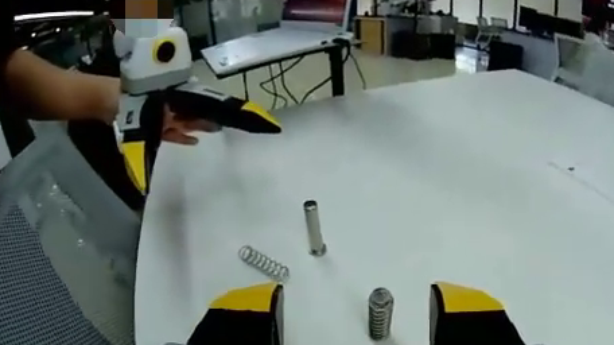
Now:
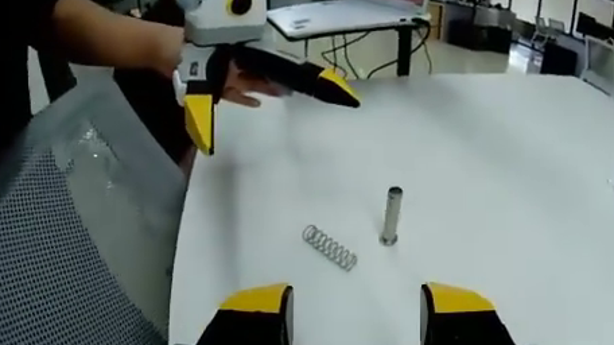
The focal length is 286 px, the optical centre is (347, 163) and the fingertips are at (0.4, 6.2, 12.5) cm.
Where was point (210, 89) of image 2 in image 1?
[144, 135]
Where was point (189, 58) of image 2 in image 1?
[125, 108]
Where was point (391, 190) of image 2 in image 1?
[306, 204]
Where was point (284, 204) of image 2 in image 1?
[226, 230]
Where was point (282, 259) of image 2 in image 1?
[225, 279]
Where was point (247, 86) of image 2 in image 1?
[183, 127]
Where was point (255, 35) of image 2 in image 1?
[182, 79]
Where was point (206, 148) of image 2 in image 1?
[143, 190]
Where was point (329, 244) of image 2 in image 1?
[264, 261]
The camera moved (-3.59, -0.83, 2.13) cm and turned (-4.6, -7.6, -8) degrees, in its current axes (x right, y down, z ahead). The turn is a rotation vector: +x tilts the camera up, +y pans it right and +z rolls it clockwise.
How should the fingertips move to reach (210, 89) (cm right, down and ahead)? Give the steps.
In image 1: (144, 135)
Lens distortion: too large to triangulate
Estimated depth ≈ 20.1 cm
Right of the camera ≈ -10.8 cm
Down from the camera ≈ -5.8 cm
From the fingertips = (right, down, depth) − fingertips = (-10.8, -5.8, 20.1) − (0.4, 6.2, 12.5) = (-11.2, -12.0, 7.6) cm
Between the fingers? no
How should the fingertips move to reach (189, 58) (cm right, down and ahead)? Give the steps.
In image 1: (125, 108)
Lens distortion: too large to triangulate
Estimated depth ≈ 20.9 cm
Right of the camera ≈ -13.8 cm
Down from the camera ≈ -9.1 cm
From the fingertips = (right, down, depth) − fingertips = (-13.8, -9.1, 20.9) − (0.4, 6.2, 12.5) = (-14.2, -15.3, 8.4) cm
Between the fingers? no
